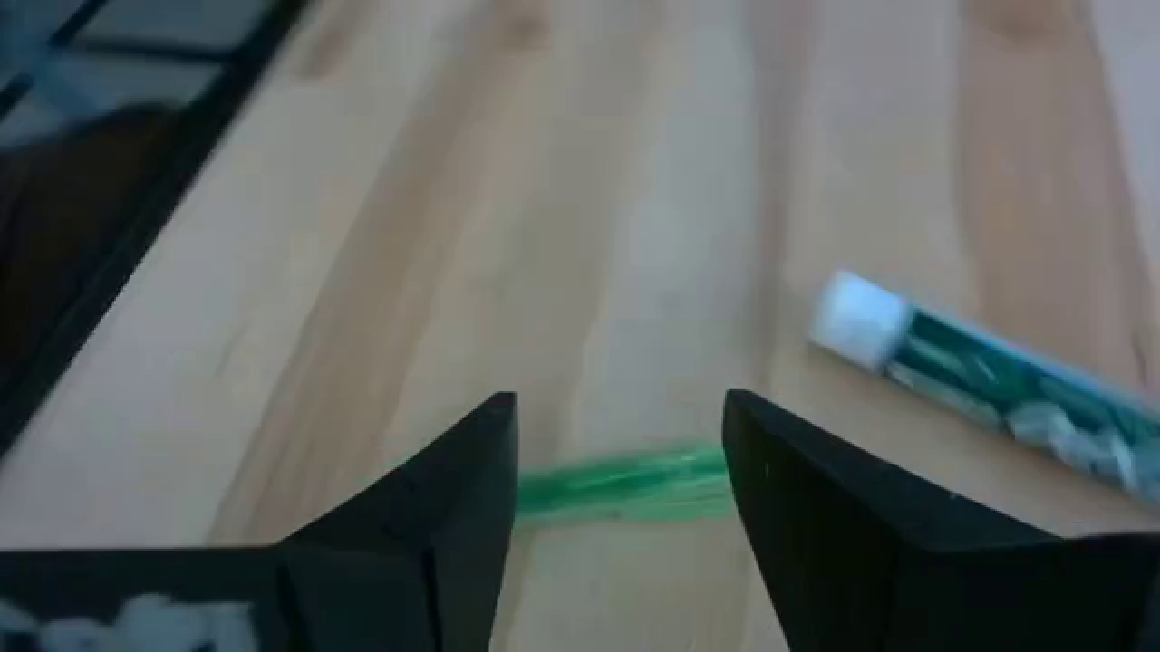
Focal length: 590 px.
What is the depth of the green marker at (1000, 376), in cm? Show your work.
True size ≈ 1.7 cm
Edge pixels: (980, 420), (1014, 346)
Size in the image = √((1014 − 980)² + (420 − 346)²) = 81 px
Distance = focal length × true size / size in the image = 590 × 1.7 / 81 = 12.4 cm
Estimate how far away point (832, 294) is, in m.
0.134
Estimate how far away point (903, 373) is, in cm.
13.0
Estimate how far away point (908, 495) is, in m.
0.068
